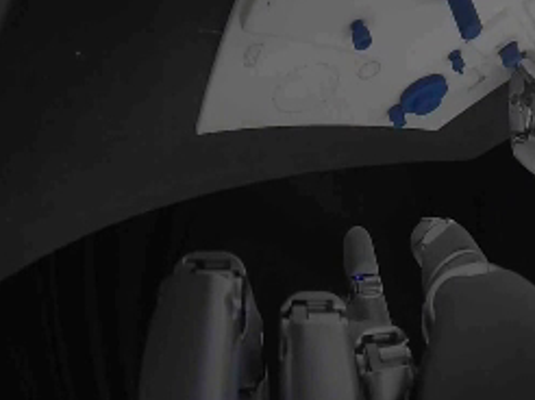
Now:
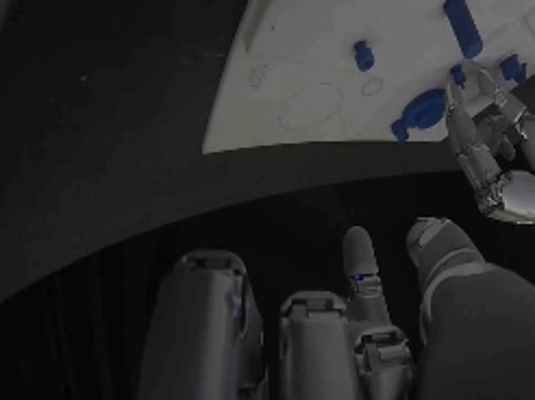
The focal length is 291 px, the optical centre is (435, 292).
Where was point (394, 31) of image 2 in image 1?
[392, 12]
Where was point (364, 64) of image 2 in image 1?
[360, 43]
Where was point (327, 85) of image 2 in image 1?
[323, 66]
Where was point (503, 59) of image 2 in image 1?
[502, 46]
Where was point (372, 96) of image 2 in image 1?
[369, 79]
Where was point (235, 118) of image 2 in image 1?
[230, 97]
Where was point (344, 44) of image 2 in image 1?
[341, 23]
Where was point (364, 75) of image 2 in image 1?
[360, 56]
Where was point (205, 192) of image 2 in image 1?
[199, 174]
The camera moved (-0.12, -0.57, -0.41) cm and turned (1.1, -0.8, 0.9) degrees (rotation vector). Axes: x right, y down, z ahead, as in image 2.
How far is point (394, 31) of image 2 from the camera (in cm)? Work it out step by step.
Match in image 1: (392, 12)
Lens distortion: too large to triangulate
Depth by eye ~ 18.1 cm
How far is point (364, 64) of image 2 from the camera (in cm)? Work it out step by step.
Match in image 1: (360, 43)
Lens distortion: too large to triangulate
Depth by eye ~ 17.7 cm
